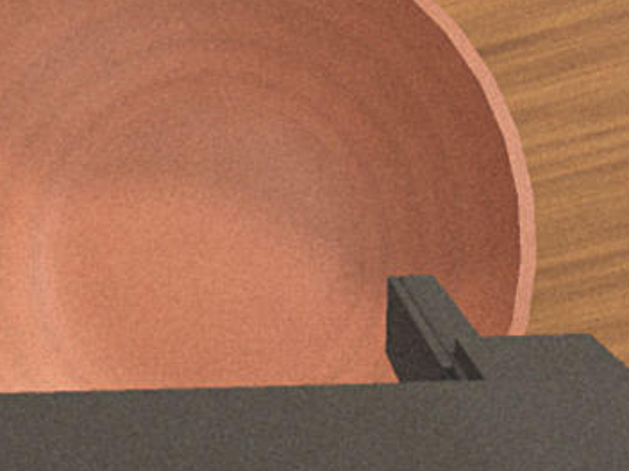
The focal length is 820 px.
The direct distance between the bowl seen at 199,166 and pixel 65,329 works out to 2.2 inches.
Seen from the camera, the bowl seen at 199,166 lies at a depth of 8.6 inches.
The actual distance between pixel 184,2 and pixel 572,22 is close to 3.9 inches.
